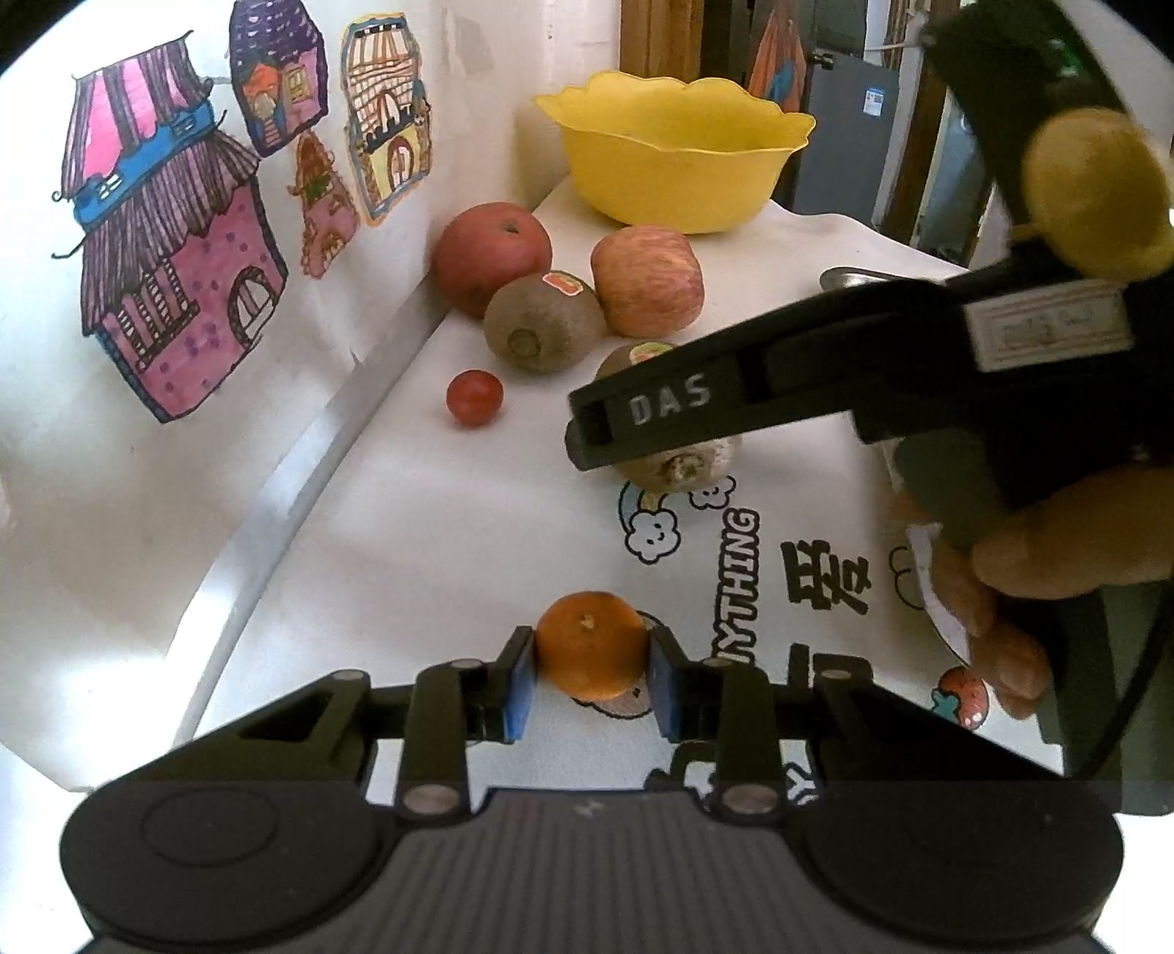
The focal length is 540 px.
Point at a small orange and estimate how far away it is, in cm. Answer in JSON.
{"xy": [588, 641], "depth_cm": 14.1}
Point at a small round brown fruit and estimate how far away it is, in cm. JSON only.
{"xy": [544, 323], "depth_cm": 24.0}
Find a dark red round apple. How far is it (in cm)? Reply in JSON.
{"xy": [495, 243], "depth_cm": 27.0}
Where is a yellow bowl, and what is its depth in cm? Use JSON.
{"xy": [695, 157], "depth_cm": 30.0}
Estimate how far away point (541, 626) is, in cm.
15.0
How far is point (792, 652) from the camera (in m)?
0.173
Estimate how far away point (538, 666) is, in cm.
14.7
